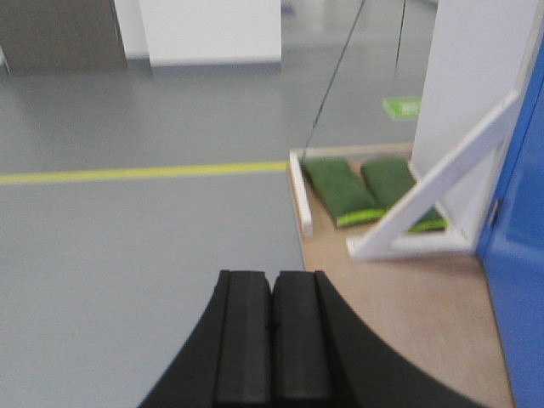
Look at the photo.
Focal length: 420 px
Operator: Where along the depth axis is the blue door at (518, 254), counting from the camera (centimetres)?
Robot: 106.7 centimetres
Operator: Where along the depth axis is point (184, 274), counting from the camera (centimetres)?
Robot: 136.7 centimetres
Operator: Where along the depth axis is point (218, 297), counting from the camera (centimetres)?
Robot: 11.5 centimetres
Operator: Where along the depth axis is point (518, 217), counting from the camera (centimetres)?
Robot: 109.5 centimetres
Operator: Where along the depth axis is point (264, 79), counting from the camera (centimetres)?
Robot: 300.1 centimetres
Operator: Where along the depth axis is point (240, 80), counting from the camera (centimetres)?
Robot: 300.1 centimetres
